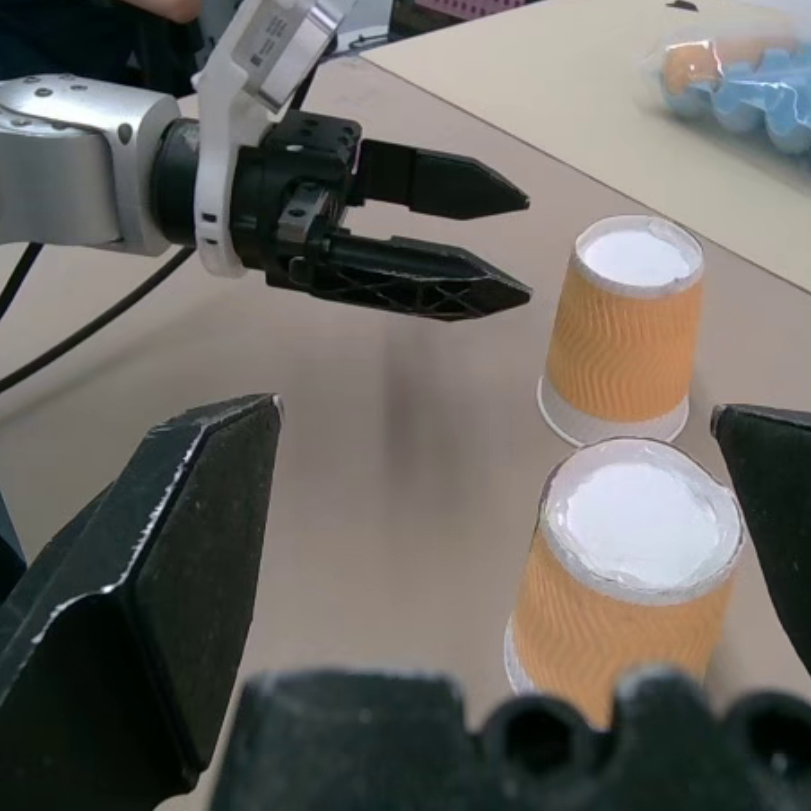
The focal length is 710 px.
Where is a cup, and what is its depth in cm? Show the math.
Location: (636, 542)
Opposite edges: (528, 556), (723, 609)
Span in the image = √((723 − 528)² + (609 − 556)²) = 202 px
True span ≈ 5.3 cm
Distance = focal length × true span ÷ span in the image = 710 × 5.3 ÷ 202 = 18.6 cm
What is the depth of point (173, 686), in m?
0.063
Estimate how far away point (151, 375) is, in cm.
33.9
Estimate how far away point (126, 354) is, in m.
0.350
